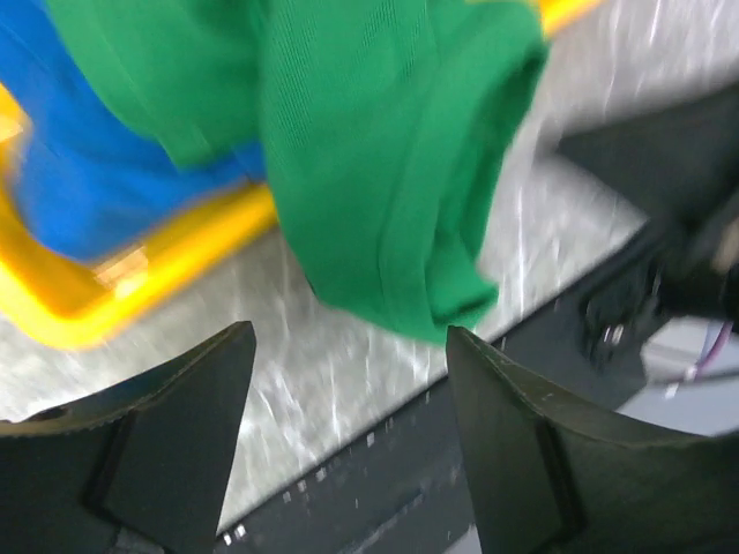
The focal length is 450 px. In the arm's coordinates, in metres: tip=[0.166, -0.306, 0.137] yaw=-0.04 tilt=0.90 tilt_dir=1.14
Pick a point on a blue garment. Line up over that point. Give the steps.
Blue garment: at (94, 187)
Spot straight below the gripper: (265, 295)
Error right in the image ≈ -0.080 m
Error up in the image ≈ 0.051 m
Image right, in the arm's axes = (cos(yaw), sin(yaw)) = (cos(-0.04), sin(-0.04)) = (0.999, -0.040)
Image up, in the arm's axes = (-sin(yaw), cos(yaw)) = (0.040, 0.999)
Move = error right · image right + error up · image up = -0.080 · (0.999, -0.040) + 0.051 · (0.040, 0.999) = (-0.078, 0.054) m
New position = tip + move = (0.166, -0.306) + (-0.078, 0.054) = (0.088, -0.252) m
Distance to move = √((-0.078)² + 0.054²) = 0.095 m
Lined up before moving (within 0.02 m)? 0.095 ≥ 0.02, so no
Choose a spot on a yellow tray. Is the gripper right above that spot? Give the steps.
Yellow tray: at (67, 305)
Spot straight below the gripper: (265, 295)
Error right in the image ≈ -0.091 m
Error up in the image ≈ 0.004 m
Image right, in the arm's axes = (cos(yaw), sin(yaw)) = (cos(-0.04), sin(-0.04)) = (0.999, -0.040)
Image up, in the arm's axes = (-sin(yaw), cos(yaw)) = (0.040, 0.999)
Move = error right · image right + error up · image up = -0.091 · (0.999, -0.040) + 0.004 · (0.040, 0.999) = (-0.091, 0.008) m
New position = tip + move = (0.166, -0.306) + (-0.091, 0.008) = (0.075, -0.298) m
Distance to move = √((-0.091)² + 0.008²) = 0.091 m
Lined up (within 0.02 m)? 0.091 ≥ 0.02, so no
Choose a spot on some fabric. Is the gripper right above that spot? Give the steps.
Fabric: at (390, 106)
Spot straight below the gripper: (265, 295)
Error right in the image ≈ 0.030 m
Error up in the image ≈ 0.085 m
Image right, in the arm's axes = (cos(yaw), sin(yaw)) = (cos(-0.04), sin(-0.04)) = (0.999, -0.040)
Image up, in the arm's axes = (-sin(yaw), cos(yaw)) = (0.040, 0.999)
Move = error right · image right + error up · image up = 0.030 · (0.999, -0.040) + 0.085 · (0.040, 0.999) = (0.033, 0.084) m
New position = tip + move = (0.166, -0.306) + (0.033, 0.084) = (0.199, -0.222) m
Distance to move = √(0.033² + 0.084²) = 0.090 m
Lined up (within 0.02 m)? 0.090 ≥ 0.02, so no
